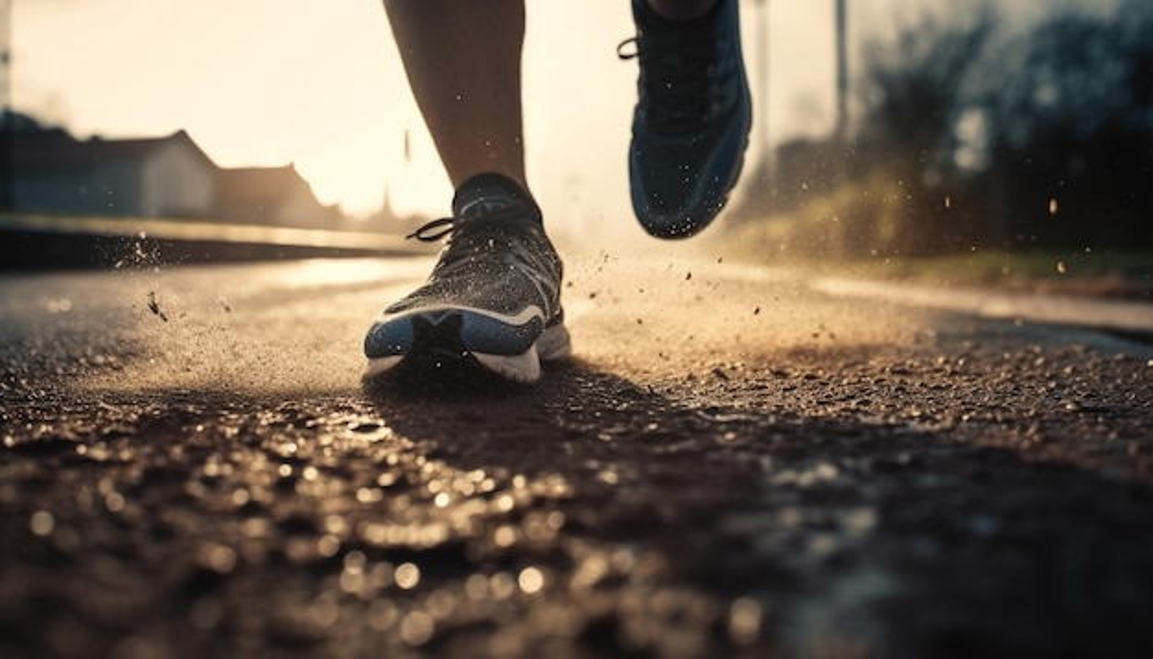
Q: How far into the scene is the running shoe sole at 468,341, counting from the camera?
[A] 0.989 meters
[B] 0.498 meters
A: A
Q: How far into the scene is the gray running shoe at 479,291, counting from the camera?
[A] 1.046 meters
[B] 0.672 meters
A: A
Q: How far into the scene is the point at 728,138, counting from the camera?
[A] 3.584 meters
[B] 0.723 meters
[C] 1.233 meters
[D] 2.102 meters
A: C
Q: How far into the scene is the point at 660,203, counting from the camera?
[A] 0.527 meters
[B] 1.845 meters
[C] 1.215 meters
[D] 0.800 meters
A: C
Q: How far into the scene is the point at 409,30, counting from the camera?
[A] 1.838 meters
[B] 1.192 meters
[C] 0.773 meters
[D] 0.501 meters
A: B
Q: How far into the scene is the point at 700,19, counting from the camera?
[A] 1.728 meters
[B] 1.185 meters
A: B
